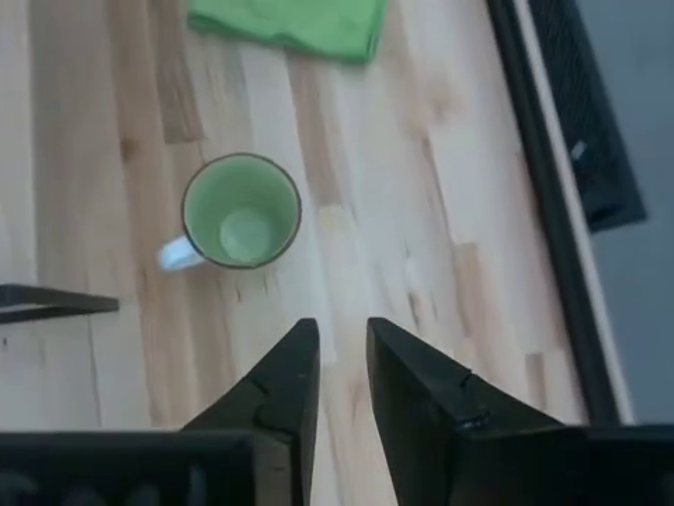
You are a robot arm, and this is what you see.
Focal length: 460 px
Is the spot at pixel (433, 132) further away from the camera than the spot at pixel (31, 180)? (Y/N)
Y.
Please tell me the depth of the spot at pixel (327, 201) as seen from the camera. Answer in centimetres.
44.9 centimetres.
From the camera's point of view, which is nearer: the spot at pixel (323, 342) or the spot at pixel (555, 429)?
The spot at pixel (555, 429).
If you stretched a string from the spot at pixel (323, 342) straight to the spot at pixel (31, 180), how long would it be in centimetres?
27.1 centimetres.
